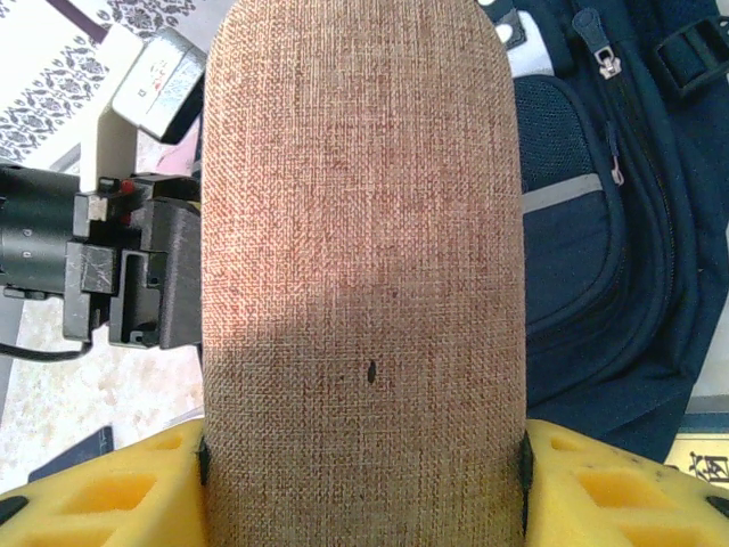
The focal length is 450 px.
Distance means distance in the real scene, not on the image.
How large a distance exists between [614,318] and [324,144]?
195 mm

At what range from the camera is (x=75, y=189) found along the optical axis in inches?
7.80

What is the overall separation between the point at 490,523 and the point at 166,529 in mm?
51

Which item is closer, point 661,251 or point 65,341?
point 661,251

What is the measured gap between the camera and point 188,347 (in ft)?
1.49

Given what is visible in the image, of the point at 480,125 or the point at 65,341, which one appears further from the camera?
the point at 65,341

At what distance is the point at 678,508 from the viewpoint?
0.06m

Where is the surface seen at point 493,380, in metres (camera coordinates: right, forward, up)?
(0.021, 0.074, -0.017)

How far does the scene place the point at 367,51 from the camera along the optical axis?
2.96 inches

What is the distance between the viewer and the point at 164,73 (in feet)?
0.60

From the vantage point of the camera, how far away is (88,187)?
0.19m

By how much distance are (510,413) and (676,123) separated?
23.1cm

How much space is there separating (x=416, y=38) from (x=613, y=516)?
0.08 m

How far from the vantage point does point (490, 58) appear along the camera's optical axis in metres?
0.08

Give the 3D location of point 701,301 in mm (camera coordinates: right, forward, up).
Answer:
(162, 214, -11)

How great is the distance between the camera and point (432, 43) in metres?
0.08

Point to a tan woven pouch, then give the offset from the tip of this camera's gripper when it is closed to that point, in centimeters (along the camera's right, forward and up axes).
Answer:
(365, 228), offset (-0.1, -2.1, 4.3)

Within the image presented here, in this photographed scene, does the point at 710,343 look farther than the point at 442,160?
Yes
